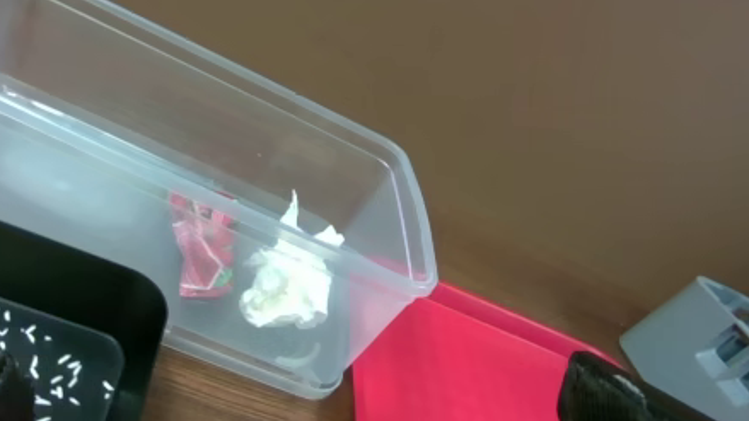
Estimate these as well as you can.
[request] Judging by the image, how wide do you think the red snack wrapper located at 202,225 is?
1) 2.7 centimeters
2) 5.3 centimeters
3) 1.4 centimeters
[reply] 1
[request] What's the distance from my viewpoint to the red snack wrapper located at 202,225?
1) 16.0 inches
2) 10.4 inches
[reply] 2
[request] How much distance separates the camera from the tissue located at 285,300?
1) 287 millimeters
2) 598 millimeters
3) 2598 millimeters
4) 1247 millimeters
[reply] 1
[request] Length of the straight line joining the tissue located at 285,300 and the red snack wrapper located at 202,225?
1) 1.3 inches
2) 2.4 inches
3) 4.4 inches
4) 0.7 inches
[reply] 2
